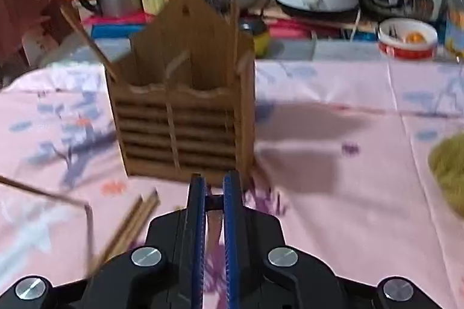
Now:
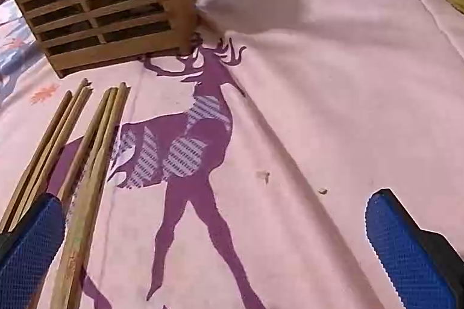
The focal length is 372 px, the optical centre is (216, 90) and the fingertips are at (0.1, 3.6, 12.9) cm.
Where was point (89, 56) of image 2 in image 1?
[161, 171]
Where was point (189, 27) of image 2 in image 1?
[246, 171]
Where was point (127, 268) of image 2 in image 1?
out of view
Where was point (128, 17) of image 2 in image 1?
[204, 155]
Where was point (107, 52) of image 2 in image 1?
[177, 173]
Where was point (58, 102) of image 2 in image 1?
[130, 202]
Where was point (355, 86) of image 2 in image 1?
[361, 255]
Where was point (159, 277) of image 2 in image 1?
out of view
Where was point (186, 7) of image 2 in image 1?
[248, 157]
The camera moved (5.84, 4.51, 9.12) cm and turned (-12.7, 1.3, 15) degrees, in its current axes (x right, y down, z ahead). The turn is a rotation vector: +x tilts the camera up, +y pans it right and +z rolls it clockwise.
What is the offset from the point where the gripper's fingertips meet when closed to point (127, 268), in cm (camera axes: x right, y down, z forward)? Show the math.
Match in image 1: out of view, so can't triangulate
Estimated depth ≈ 16.9 cm
Right of the camera ≈ -4.5 cm
Down from the camera ≈ 9.1 cm
From the fingertips = (right, down, depth) − fingertips = (-4.5, 9.1, 16.9) − (0.1, 3.6, 12.9) = (-4.6, 5.5, 4.0) cm
If I closed now, would that point be between the fingertips? no
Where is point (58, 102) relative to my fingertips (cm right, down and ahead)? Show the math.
Match in image 1: (130, 202)
Lens distortion: too large to triangulate
Estimated depth ≈ 30.7 cm
Right of the camera ≈ -13.9 cm
Down from the camera ≈ 1.0 cm
From the fingertips = (right, down, depth) − fingertips = (-13.9, 1.0, 30.7) − (0.1, 3.6, 12.9) = (-14.0, -2.6, 17.8) cm
If I closed now, would that point be between the fingertips? no
